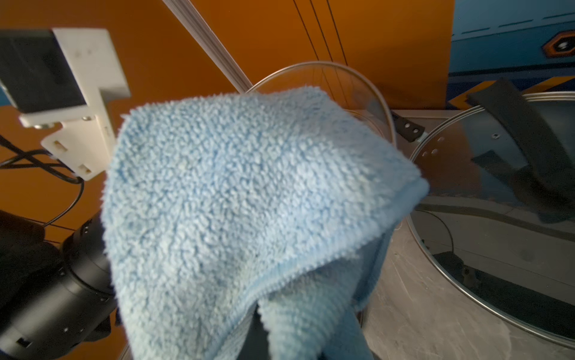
Is point (64, 271) nearer the camera than point (404, 88), or is it the reverse?
Answer: Point (64, 271), by the look of it.
Point (78, 323) is less than 50mm from camera, true? (Y/N)
Answer: N.
Verify: point (515, 21) has smaller depth from the camera than point (184, 348). (Y/N)
Answer: N.
For this image, determine the depth of point (388, 312). (Unit: millimetres)
Answer: Roughly 352mm.
Depth of point (430, 139) from the viewer? (Unit: millimetres)
Answer: I'd estimate 363mm.
